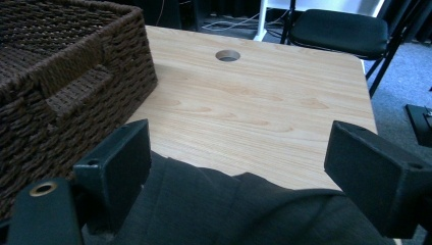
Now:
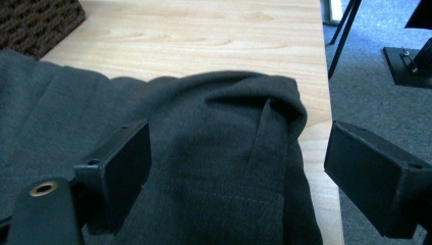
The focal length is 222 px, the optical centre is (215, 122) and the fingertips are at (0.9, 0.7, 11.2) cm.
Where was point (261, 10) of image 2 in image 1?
[315, 96]
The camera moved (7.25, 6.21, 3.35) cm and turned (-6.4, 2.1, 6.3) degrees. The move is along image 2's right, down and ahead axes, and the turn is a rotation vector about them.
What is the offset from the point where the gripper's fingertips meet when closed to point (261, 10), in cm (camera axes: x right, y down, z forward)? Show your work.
Match in image 1: (315, 96)
Lens distortion: small
With the camera's turn undone = (315, 96) rotated by (6.4, -2.1, -6.3) degrees = (303, 61)
Parallax in y = 61 - 10 = 51 px
Pixels from centre = 61 - 122 = -61 px
Depth = (focal length × move down - pixels from centre × move ahead) / parallax = (222 × 6.21 - (-61) × 3.35) / 51 = (1378.62 - (-204.35)) / 51 = 1582.97 / 51 = 31.0 cm
Right of the camera = (x - centre x) × depth / focal length = (261 - 215) × 31.0 / 222 = 6.4 cm
Down from the camera = (y - centre y) × depth / focal length = (10 - 122) × 31.0 / 222 = -15.6 cm
From the fingertips = (right, down, depth) - fingertips = (6.4, -15.6, 31.0) - (0.9, 0.7, 11.2) = (5.5, -16.3, 19.8) cm
Would the fingertips close on that exact spot? no
